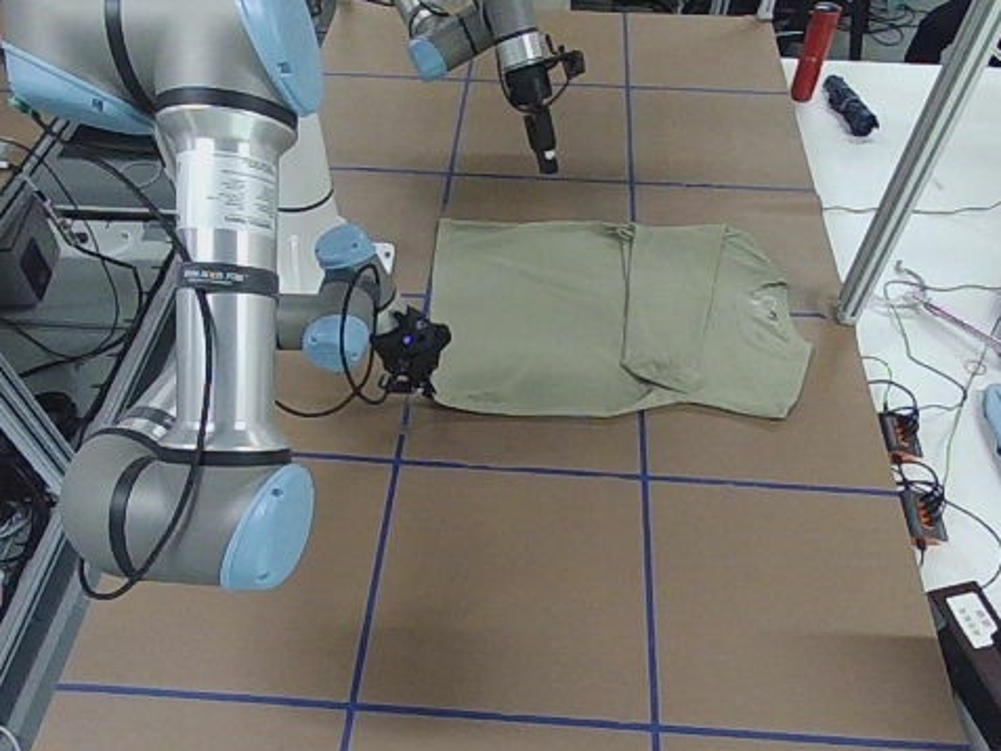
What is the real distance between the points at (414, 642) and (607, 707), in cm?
27.6
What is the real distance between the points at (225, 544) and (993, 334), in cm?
156.2
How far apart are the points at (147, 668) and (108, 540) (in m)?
0.454
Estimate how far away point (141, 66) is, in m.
0.634
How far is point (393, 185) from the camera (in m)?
1.696
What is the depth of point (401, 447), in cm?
127.6
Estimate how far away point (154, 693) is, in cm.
103.4
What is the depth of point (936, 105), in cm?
110.9
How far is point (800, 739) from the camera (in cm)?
100.1
